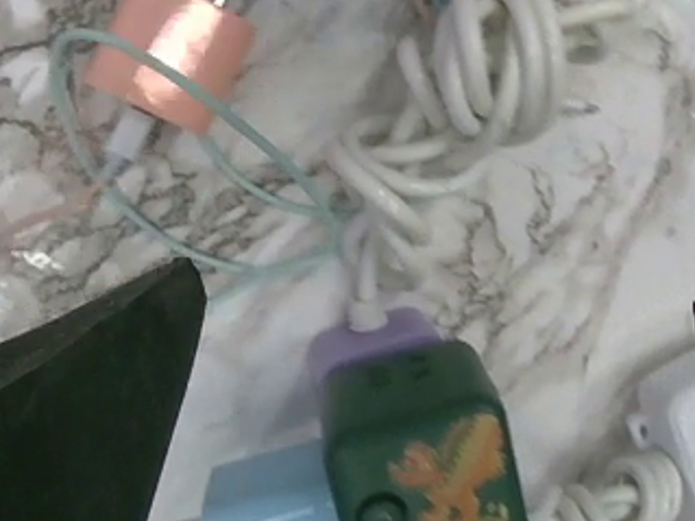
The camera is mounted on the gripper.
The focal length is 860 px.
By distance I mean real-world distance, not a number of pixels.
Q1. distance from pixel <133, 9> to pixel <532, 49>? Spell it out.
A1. Thirteen centimetres.

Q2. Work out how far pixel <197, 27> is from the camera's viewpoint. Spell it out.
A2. Twenty-nine centimetres.

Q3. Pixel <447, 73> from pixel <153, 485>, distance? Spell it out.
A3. Seventeen centimetres.

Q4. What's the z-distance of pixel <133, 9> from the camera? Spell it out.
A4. Twenty-eight centimetres.

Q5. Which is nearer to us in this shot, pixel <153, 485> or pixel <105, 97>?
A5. Pixel <153, 485>.

